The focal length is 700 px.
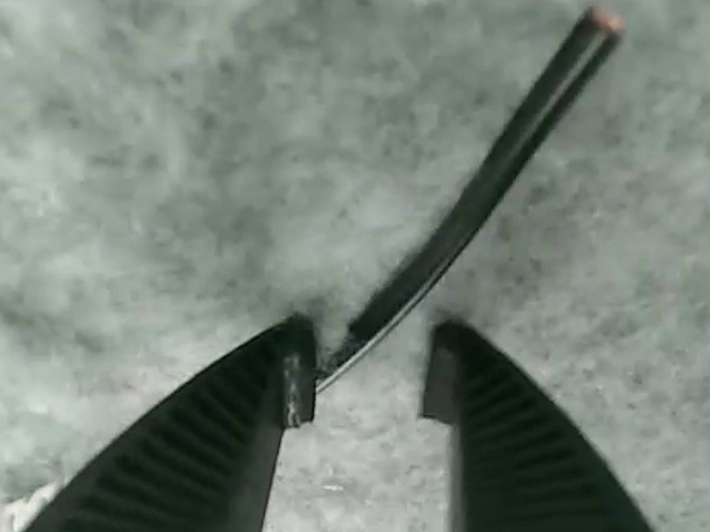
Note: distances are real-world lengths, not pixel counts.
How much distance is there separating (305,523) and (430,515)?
29 millimetres

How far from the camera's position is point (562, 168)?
102mm

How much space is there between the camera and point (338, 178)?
10.1cm

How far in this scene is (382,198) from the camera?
0.10m

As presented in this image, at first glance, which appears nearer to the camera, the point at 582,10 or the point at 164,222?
the point at 582,10

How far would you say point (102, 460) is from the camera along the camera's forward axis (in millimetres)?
92

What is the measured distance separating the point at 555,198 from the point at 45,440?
0.11m

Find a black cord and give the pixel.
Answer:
(479,190)

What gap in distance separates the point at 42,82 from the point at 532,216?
0.07 metres

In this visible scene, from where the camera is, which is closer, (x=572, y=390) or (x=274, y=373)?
(x=274, y=373)

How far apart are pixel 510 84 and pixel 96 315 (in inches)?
3.02

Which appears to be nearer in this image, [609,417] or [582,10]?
[582,10]

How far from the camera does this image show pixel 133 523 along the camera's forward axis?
0.276 feet

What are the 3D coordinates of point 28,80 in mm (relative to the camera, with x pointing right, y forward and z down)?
(-42, 89, -24)

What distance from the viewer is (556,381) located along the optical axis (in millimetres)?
135

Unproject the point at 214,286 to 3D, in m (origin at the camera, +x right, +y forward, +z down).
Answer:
(-0.023, 0.115, 0.003)

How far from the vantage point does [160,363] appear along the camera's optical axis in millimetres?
127

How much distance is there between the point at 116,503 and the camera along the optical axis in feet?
0.28
